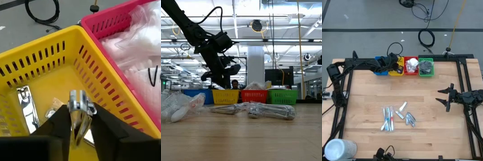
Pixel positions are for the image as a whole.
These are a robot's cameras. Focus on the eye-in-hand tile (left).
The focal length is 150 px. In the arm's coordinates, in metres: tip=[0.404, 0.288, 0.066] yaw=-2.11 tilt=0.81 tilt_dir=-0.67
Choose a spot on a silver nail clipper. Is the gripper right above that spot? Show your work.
Silver nail clipper: at (77, 109)
Going straight down, the gripper lands at: (79, 107)
Error right in the image ~ -0.006 m
Error up in the image ~ -0.007 m
Image right, in the arm's axes = (cos(yaw), sin(yaw)) = (cos(-2.11), sin(-2.11)) = (-0.513, -0.858)
Image up, in the arm's axes = (-sin(yaw), cos(yaw)) = (0.858, -0.513)
Move = error right * image right + error up * image up = -0.006 * (-0.513, -0.858) + (-0.007) * (0.858, -0.513) = (-0.003, 0.009) m
Target = tip + move = (0.404, 0.288) + (-0.003, 0.009) = (0.401, 0.297) m
Distance to move = sqrt((-0.003)**2 + 0.009**2) = 0.009 m
Lined up (within 0.02 m)? 0.009 < 0.02, so yes
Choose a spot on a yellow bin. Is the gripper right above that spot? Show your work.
Yellow bin: at (11, 67)
Going straight down, the gripper lands at: (79, 107)
Error right in the image ~ -0.063 m
Error up in the image ~ 0.046 m
Image right, in the arm's axes = (cos(yaw), sin(yaw)) = (cos(-2.11), sin(-2.11)) = (-0.513, -0.858)
Image up, in the arm's axes = (-sin(yaw), cos(yaw)) = (0.858, -0.513)
Move = error right * image right + error up * image up = -0.063 * (-0.513, -0.858) + 0.046 * (0.858, -0.513) = (0.072, 0.030) m
Target = tip + move = (0.404, 0.288) + (0.072, 0.030) = (0.476, 0.318) m
Distance to move = sqrt(0.072**2 + 0.030**2) = 0.078 m
Lined up (within 0.02 m)? 0.078 >= 0.02, so no
